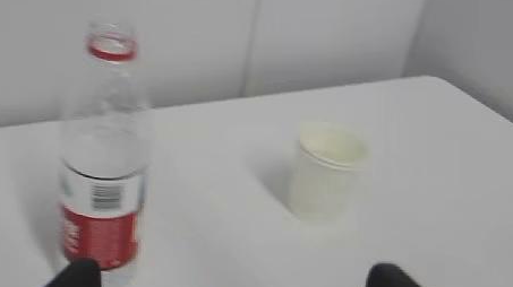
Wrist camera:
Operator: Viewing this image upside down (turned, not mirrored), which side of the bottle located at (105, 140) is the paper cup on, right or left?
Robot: Left.
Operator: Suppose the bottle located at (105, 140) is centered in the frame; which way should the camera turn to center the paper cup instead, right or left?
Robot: Right.
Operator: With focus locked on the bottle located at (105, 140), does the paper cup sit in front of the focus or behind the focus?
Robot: Behind the focus.
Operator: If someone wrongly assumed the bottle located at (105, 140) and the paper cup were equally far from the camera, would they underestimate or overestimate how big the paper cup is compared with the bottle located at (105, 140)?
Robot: Underestimate.
